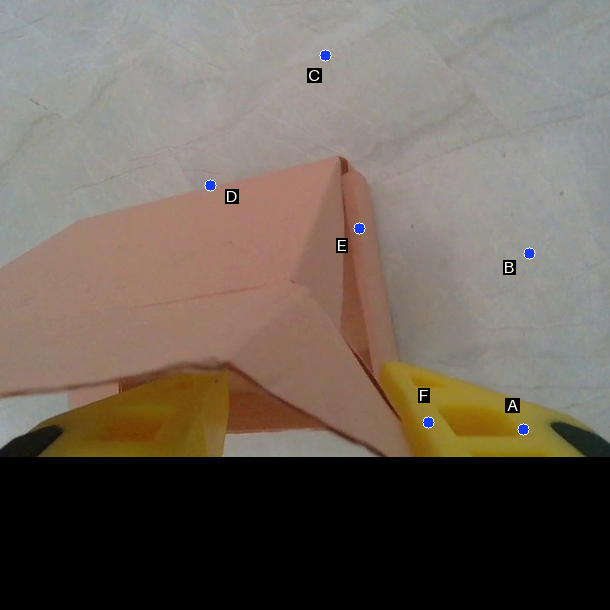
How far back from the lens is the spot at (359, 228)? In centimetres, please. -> The spot at (359, 228) sits about 18.7cm away.
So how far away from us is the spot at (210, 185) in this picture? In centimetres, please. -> Roughly 23.1cm.
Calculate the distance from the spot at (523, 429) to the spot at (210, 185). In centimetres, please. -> Approximately 19.9cm.
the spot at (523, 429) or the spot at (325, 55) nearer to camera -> That would be the spot at (523, 429).
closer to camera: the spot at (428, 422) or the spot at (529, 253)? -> It looks like the spot at (428, 422) is nearer.
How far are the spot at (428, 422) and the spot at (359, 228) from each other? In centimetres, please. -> Around 12.7cm, point to point.
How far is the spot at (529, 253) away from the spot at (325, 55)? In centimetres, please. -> About 14.4cm, straight-line.
